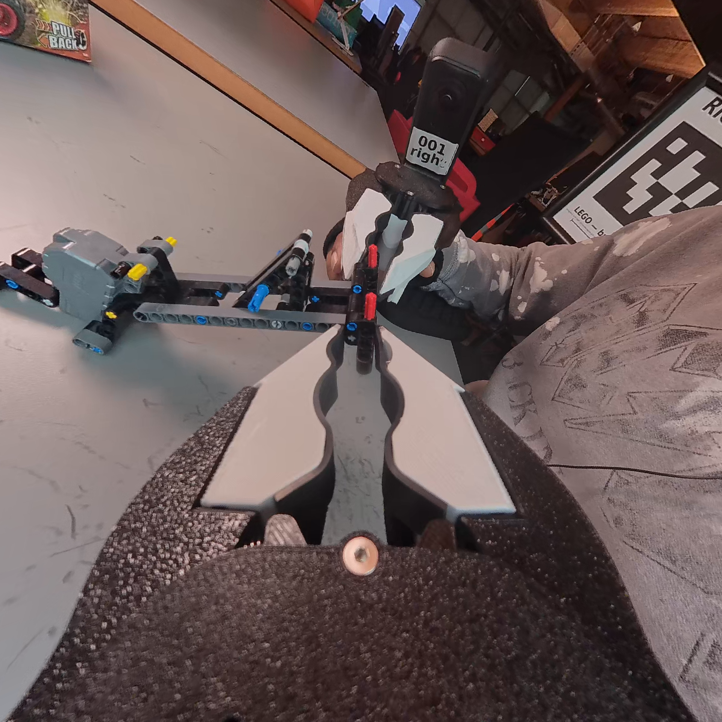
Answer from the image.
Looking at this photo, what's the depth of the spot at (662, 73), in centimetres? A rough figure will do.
The spot at (662, 73) sits about 389 centimetres away.
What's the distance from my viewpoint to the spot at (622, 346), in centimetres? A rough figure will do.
I'd say 25 centimetres.
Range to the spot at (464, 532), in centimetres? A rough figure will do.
Depth: 6 centimetres.
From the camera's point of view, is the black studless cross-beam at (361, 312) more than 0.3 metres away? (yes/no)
No.
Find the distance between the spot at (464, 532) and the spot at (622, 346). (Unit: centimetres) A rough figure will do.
They're about 28 centimetres apart.
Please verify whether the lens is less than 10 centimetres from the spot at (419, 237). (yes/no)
No.
